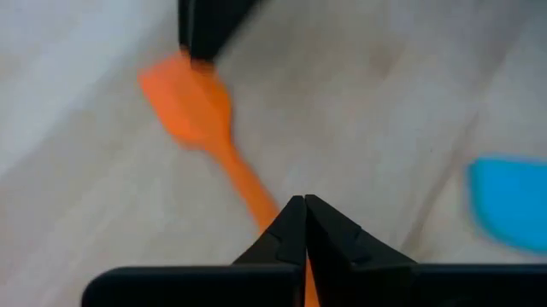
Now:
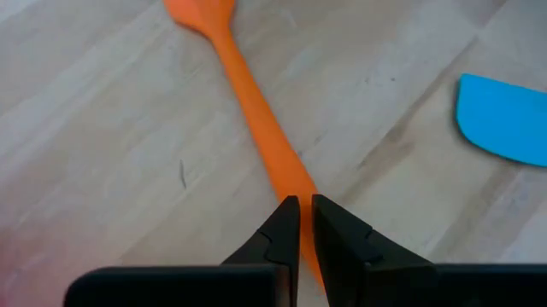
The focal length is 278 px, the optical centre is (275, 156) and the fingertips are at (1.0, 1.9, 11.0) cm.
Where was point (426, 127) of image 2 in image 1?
[446, 224]
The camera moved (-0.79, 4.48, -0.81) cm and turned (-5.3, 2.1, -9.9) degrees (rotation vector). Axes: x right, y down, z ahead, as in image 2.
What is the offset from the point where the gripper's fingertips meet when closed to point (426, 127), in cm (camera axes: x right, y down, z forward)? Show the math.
Same point in image 1: (446, 224)
Lens distortion: small
Without the rotation = (446, 224) rotated by (5.3, -2.1, 9.9) degrees = (417, 222)
Disparity in y = 222 - 127 = 95 px
Pixels from centre = 222 - 156 = 66 px
Depth = (focal length * move down - pixels from centre * move ahead) / disparity = (278 * 4.48 - 66 * (-0.81)) / 95 = (1245.44 - (-53.46)) / 95 = 1298.9 / 95 = 13.7 cm
Right of the camera = (x - centre x) * depth / focal length = (426 - 275) * 13.7 / 278 = 7.4 cm
Down from the camera = (y - centre y) * depth / focal length = (127 - 156) * 13.7 / 278 = -1.4 cm
Offset = (right, down, depth) - fingertips = (7.4, -1.4, 13.7) - (1.0, 1.9, 11.0) = (6.4, -3.3, 2.7) cm
Is that point where the fingertips would close? no
